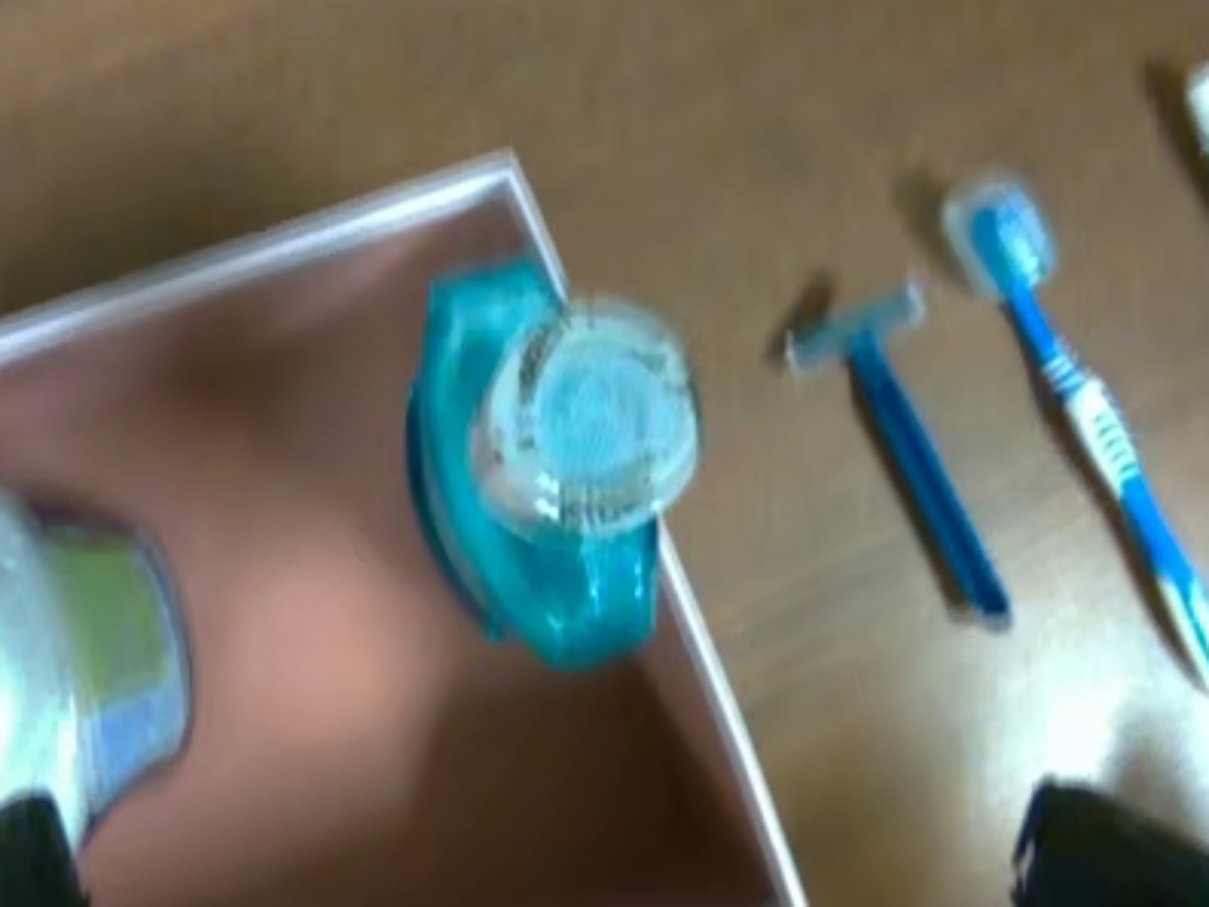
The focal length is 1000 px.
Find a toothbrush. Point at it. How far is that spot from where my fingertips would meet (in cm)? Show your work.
Where the fingertips would meet: pixel (556, 842), depth ~ 9.5 cm
Toothbrush: pixel (996, 227), depth ~ 32.1 cm
Ahead = object depth - fingertip depth = 32.1 - 9.5 = 22.6 cm
Right of the fingertips ~ 14.1 cm
Down from the fingertips ~ -12.0 cm
Total distance = sqrt(ahead**2 + right**2 + down**2) = sqrt(22.6**2 + 14.1**2 + (-12.0)**2) = 29.2 cm
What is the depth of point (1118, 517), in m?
0.34
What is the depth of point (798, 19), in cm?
33.8
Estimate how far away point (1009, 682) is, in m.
0.33
